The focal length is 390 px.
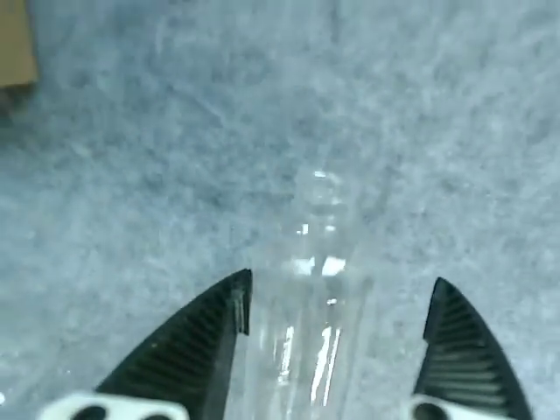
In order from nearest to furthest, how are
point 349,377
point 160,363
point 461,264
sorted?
point 160,363 < point 461,264 < point 349,377

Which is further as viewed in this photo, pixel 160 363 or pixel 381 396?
pixel 381 396

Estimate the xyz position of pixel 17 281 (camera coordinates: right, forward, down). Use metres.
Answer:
(-0.110, 0.159, 0.028)

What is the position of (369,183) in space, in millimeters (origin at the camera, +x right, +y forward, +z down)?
(27, 137, -9)

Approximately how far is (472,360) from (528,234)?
0.248 feet

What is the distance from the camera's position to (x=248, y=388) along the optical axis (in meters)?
0.169

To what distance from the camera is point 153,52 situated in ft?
0.400

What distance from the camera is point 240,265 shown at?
0.152 meters

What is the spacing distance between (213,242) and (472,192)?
0.310 feet

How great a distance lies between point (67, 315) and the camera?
16.5 centimetres

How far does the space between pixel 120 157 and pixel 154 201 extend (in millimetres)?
19

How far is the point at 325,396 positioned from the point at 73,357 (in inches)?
4.42

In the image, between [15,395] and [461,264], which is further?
[15,395]

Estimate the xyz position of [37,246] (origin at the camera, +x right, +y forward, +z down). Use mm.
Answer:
(-97, 151, 14)

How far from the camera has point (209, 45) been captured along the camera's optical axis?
4.76 inches

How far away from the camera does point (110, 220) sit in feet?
0.480

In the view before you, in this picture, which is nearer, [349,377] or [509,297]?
[509,297]

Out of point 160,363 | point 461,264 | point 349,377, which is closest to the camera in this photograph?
point 160,363

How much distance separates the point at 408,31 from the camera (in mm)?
118

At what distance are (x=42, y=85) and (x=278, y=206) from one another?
86mm

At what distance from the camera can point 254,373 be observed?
0.165m

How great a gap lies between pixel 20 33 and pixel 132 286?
0.309 feet

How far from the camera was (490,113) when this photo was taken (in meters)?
0.126
